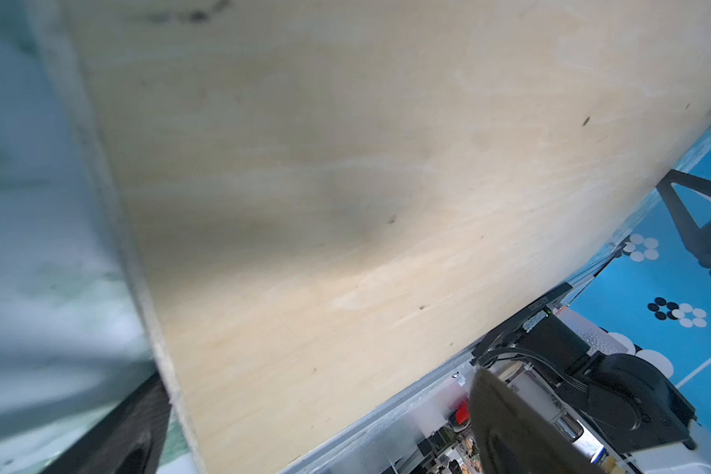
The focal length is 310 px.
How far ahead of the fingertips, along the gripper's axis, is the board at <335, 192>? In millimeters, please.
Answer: 6 millimeters
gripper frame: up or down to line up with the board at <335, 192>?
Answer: up
